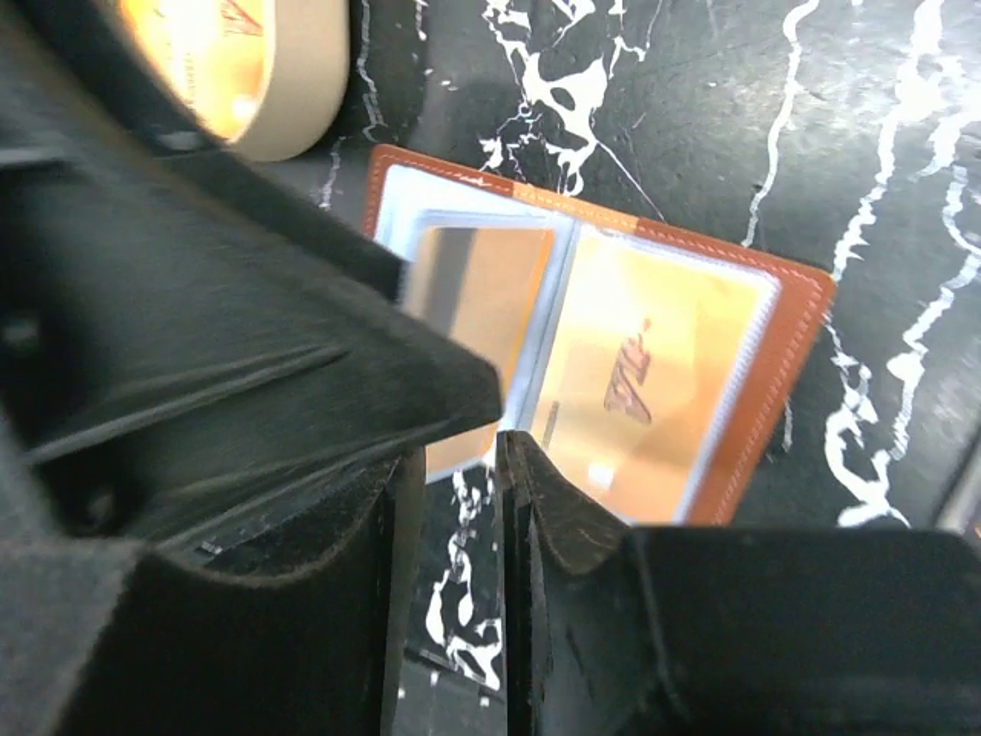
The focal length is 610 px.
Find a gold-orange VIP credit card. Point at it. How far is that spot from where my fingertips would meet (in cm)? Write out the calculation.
Where the fingertips would meet: pixel (458, 441), depth ≈ 14.9 cm
Gold-orange VIP credit card: pixel (649, 348), depth ≈ 18.5 cm
Ahead = object depth - fingertip depth = 18.5 - 14.9 = 3.6 cm
Right of the fingertips ≈ 5.6 cm
Down from the fingertips ≈ -2.4 cm
Total distance = sqrt(ahead^2 + right^2 + down^2) = sqrt(3.6^2 + 5.6^2 + (-2.4)^2) = 7.1 cm
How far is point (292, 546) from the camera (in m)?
0.075
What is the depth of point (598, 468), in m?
0.202
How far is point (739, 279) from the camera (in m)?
0.172
